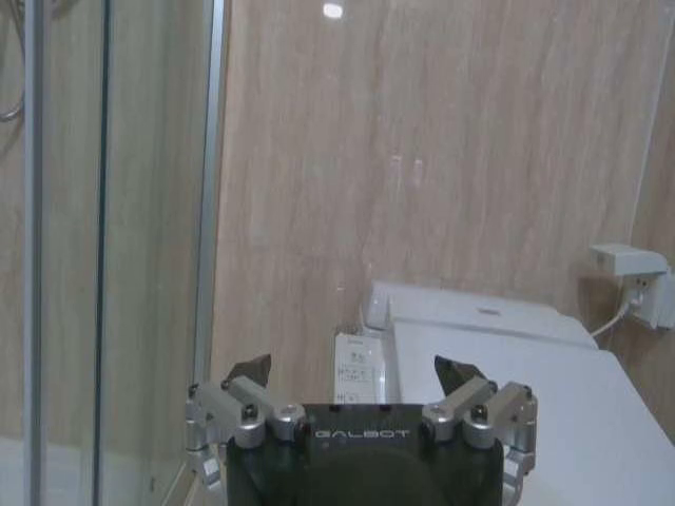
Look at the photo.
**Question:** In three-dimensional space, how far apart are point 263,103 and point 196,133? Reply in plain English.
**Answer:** The distance separating point 263,103 and point 196,133 is roughly 16.5 cm.

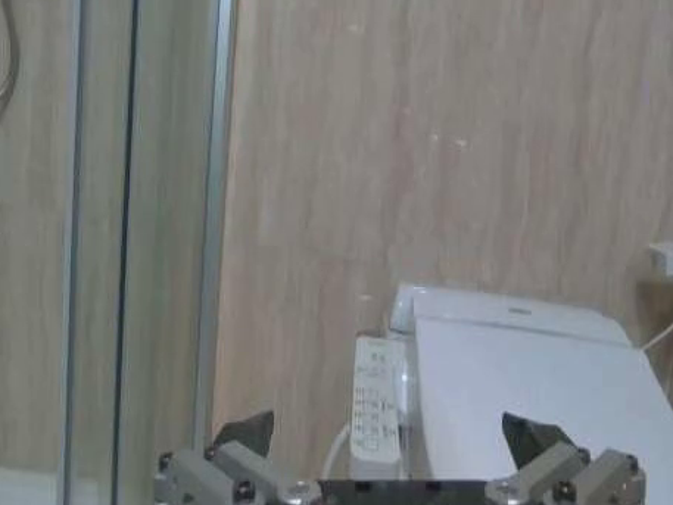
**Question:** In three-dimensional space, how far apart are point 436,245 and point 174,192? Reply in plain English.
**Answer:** The distance separating point 436,245 and point 174,192 is roughly 55.6 cm.

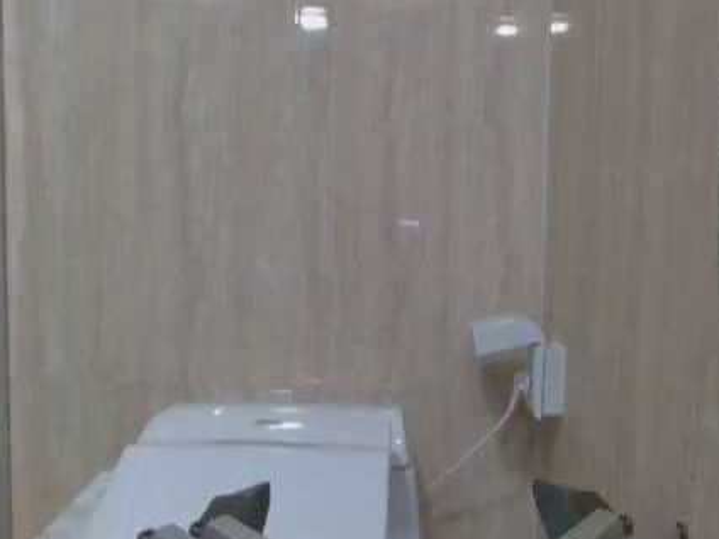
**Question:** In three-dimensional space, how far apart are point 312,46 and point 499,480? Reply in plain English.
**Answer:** The distance separating point 312,46 and point 499,480 is roughly 72.3 cm.

